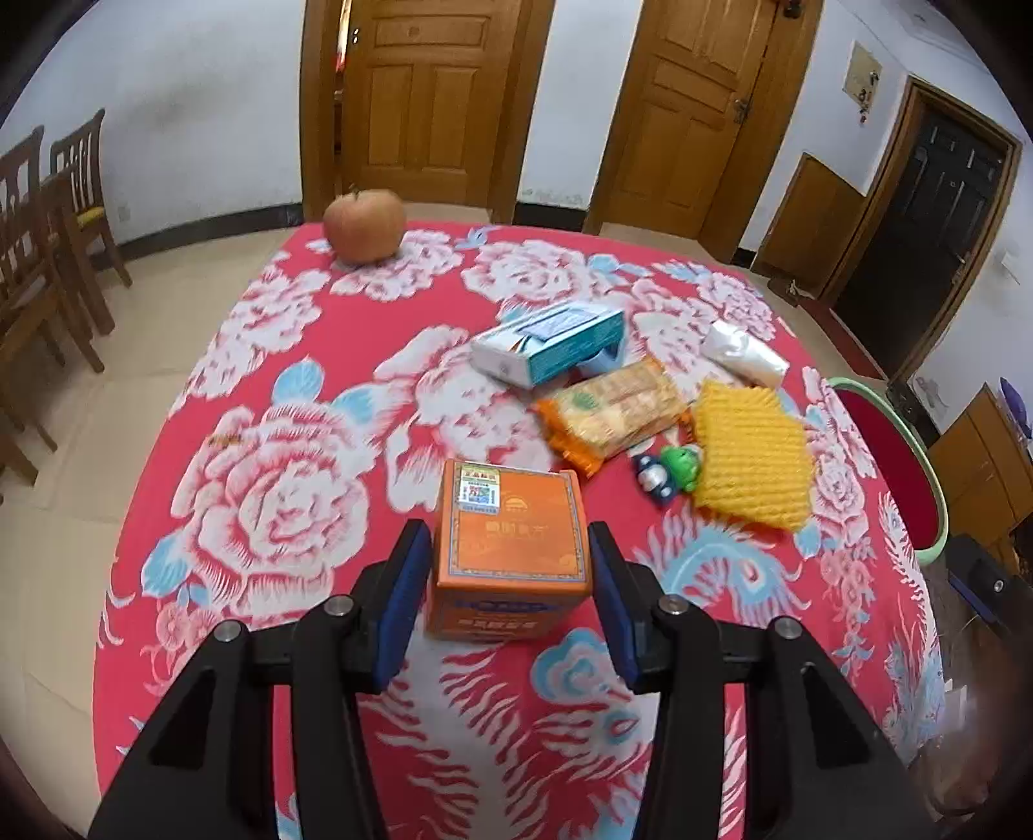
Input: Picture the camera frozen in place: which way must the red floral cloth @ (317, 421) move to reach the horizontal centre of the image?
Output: right
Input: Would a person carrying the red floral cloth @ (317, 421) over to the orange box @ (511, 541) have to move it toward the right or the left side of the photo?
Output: right
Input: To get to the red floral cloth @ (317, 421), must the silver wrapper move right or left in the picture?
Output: left
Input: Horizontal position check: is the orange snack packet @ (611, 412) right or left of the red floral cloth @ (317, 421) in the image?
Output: right
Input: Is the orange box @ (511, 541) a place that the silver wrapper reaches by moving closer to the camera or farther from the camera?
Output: closer
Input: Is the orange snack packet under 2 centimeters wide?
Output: nope
